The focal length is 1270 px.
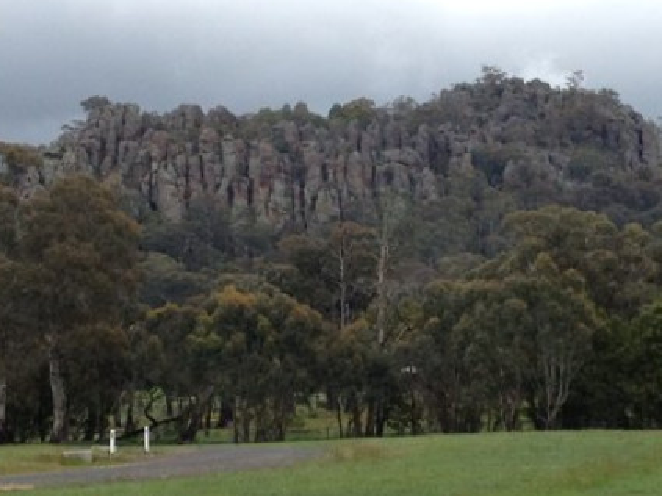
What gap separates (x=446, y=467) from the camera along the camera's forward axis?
110 feet

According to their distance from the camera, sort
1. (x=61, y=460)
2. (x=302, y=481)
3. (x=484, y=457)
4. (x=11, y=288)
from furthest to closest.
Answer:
(x=11, y=288) → (x=61, y=460) → (x=484, y=457) → (x=302, y=481)

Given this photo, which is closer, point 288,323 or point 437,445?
point 437,445

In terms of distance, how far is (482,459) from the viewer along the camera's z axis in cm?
3685

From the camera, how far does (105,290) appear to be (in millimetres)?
72991

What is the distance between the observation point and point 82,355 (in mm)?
73663

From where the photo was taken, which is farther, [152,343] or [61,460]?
[152,343]

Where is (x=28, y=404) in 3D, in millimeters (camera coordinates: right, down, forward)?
(-18980, 9838, 80326)

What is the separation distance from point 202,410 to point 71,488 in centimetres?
4992

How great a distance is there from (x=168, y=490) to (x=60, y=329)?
46127mm

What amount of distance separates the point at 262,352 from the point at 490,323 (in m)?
14.0

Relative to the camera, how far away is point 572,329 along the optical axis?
250 feet

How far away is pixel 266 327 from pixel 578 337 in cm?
1874

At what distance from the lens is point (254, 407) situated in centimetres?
7997

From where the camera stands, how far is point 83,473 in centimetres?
3773

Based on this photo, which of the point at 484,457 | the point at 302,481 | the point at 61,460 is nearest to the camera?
the point at 302,481

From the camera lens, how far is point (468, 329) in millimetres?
77091

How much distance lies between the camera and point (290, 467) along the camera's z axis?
3650 centimetres

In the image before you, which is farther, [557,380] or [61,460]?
[557,380]

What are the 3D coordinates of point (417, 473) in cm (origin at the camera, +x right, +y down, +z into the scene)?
(213, 557, 3144)

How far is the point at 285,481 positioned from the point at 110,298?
45.7 metres

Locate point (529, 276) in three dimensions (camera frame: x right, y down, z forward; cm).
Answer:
(1222, 174, 7801)

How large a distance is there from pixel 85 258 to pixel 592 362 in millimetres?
31399
